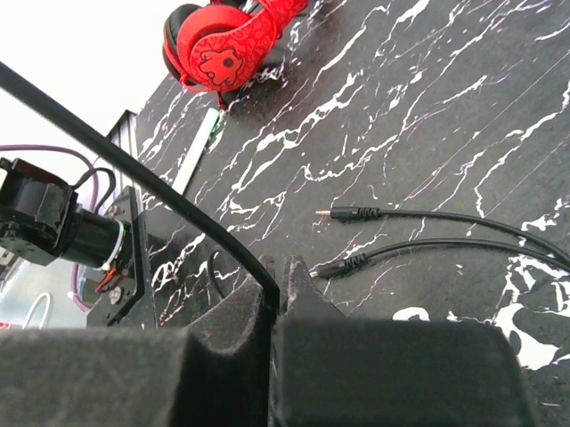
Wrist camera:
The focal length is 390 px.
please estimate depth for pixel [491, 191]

194 millimeters

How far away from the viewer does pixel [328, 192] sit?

276 millimeters

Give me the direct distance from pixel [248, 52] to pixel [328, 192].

182 millimeters

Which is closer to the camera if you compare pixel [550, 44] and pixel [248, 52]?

pixel [550, 44]

